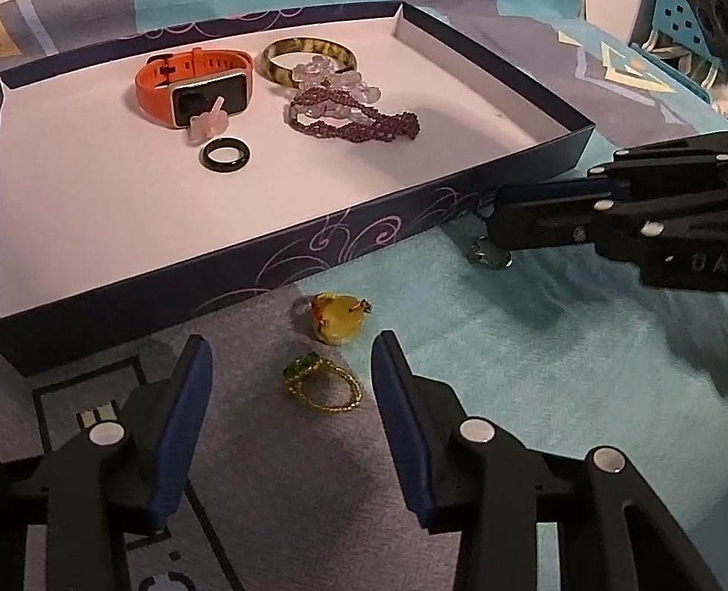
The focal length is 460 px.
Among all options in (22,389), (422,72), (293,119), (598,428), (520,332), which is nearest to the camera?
(22,389)

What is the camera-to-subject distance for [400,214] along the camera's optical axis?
0.17 m

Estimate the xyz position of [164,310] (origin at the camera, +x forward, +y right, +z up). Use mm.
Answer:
(137, -63, -6)

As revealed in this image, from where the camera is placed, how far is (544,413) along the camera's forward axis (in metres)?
0.15

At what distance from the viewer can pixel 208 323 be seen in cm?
15.1

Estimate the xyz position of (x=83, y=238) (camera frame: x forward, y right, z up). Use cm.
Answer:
(15.8, -11.1, 2.0)

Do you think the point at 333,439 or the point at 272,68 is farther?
the point at 272,68

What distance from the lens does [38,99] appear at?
19.6 cm

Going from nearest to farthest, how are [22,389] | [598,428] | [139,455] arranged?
[139,455]
[22,389]
[598,428]

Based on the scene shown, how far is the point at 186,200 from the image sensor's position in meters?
0.18

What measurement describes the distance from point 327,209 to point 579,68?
0.32m

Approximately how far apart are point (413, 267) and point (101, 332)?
0.12 metres

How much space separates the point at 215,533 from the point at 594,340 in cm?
15.7

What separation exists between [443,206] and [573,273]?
0.07 metres

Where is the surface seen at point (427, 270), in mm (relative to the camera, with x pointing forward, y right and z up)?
(183, 25, 10)

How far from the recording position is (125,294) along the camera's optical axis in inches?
4.77

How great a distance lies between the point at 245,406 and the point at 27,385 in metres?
0.07

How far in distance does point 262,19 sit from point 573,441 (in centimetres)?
29.0

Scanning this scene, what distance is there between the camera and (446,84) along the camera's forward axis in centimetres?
28.4

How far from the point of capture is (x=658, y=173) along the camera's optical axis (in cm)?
16.3

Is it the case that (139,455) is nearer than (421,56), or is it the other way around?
(139,455)

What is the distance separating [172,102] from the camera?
19.3 cm

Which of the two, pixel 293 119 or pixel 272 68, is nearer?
pixel 293 119
